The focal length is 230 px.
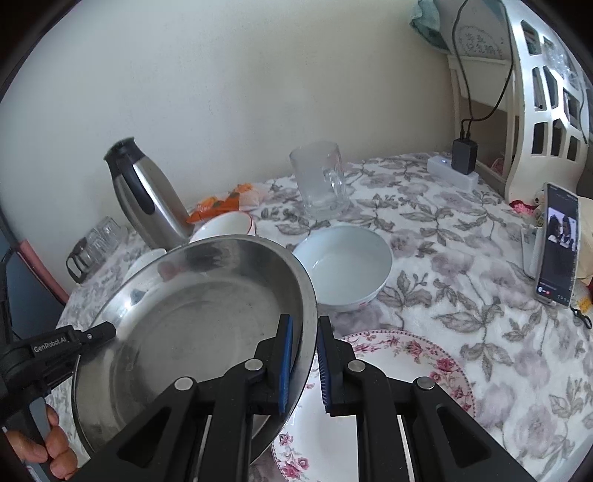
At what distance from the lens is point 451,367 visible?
0.517 ft

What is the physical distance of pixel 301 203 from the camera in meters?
0.438

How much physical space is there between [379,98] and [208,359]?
619mm

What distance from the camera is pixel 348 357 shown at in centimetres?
8.6

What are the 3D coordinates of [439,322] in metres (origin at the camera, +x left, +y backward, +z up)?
(-0.152, -0.212, -0.067)

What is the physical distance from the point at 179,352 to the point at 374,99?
2.044 feet

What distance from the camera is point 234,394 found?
0.061m

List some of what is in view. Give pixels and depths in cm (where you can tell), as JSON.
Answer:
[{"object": "power strip", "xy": [452, 171], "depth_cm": 35.7}, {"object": "phone", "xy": [560, 245]}, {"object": "glass mug", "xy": [321, 180]}, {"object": "white round bowl", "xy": [345, 265], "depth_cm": 27.4}, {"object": "floral round plate", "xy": [400, 359], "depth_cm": 19.5}]

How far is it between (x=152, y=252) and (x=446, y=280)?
0.475 m

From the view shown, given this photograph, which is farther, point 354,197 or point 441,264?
point 354,197

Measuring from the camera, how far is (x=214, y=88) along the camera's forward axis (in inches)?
16.07

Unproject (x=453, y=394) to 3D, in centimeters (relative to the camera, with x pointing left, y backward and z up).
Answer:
(-14.0, -14.7, -12.2)

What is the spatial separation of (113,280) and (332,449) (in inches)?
24.43

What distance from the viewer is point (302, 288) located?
0.423ft

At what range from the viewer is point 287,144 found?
532mm

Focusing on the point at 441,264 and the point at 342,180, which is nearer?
the point at 441,264

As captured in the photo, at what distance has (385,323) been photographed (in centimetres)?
23.3

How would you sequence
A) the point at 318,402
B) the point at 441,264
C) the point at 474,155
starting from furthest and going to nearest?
the point at 474,155 > the point at 441,264 > the point at 318,402
